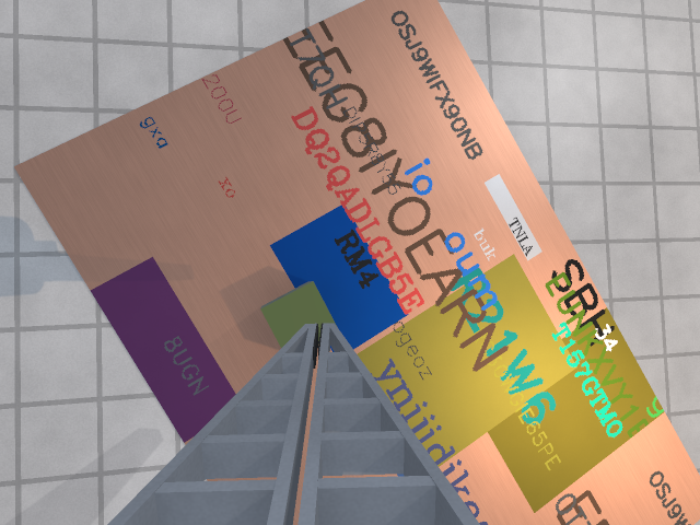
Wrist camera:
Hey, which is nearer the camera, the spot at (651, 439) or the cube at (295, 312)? The cube at (295, 312)
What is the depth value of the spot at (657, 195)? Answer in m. 0.278 m
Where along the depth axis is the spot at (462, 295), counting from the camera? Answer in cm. 25.1 cm
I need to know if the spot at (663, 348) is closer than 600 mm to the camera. Yes
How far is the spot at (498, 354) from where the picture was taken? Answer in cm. 25.3 cm
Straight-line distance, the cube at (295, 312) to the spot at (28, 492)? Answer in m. 0.152 m
